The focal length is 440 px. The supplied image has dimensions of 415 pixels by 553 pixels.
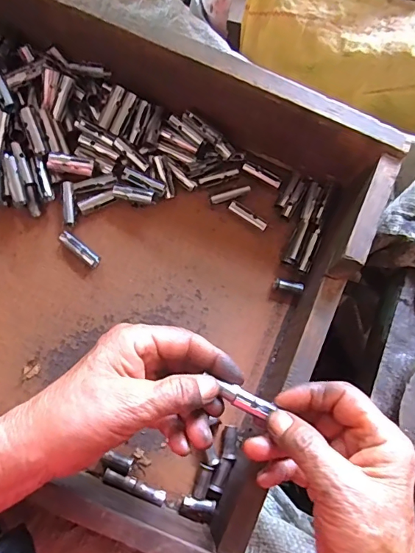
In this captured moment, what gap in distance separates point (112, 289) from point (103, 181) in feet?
0.30

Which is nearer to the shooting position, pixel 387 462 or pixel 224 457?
pixel 387 462

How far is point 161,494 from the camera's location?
0.34 m

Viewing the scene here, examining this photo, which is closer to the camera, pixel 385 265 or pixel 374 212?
pixel 374 212

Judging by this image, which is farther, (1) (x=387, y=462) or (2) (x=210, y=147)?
(2) (x=210, y=147)

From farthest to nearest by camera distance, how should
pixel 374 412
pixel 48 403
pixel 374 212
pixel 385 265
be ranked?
pixel 385 265, pixel 374 212, pixel 374 412, pixel 48 403

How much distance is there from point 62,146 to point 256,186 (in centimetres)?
16.9

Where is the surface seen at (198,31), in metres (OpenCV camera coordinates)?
(-0.009, -0.244, 0.440)

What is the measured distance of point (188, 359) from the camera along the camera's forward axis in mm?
278

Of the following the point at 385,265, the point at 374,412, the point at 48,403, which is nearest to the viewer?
the point at 48,403

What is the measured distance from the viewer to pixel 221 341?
0.37 meters

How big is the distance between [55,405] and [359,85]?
1.475 feet

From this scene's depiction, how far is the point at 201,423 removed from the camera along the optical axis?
27.0cm

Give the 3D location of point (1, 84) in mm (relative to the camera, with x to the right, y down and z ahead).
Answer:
(-164, -153, 354)

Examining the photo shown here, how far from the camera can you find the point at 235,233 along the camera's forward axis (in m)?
0.39

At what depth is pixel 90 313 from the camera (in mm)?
362

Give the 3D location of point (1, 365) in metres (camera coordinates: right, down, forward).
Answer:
(-0.164, 0.071, 0.354)

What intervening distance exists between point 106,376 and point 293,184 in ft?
0.79

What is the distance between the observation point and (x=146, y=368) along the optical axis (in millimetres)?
272

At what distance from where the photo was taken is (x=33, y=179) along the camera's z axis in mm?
365

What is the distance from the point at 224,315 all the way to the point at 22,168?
8.09 inches

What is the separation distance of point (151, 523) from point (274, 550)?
104mm

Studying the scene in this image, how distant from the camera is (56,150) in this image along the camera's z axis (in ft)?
1.21
